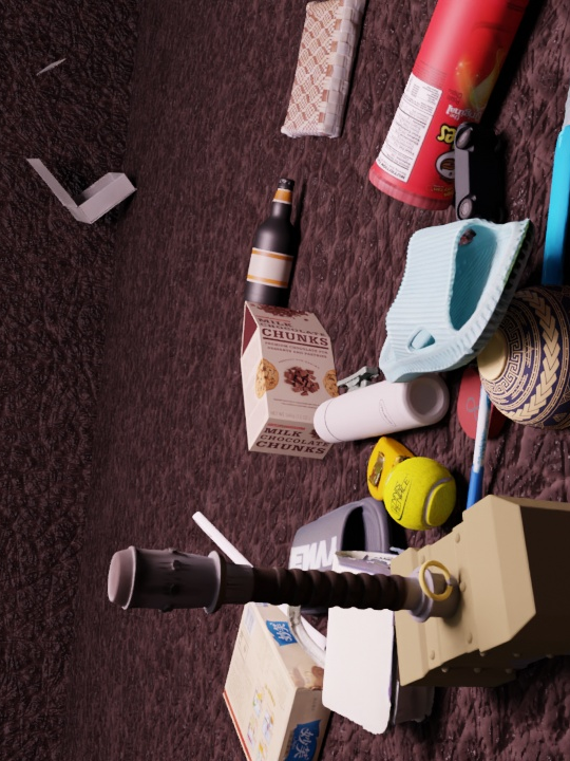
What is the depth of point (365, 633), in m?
0.880
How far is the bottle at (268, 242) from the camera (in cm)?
137.2
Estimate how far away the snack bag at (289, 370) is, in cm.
119.8
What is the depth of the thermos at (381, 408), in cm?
100.1
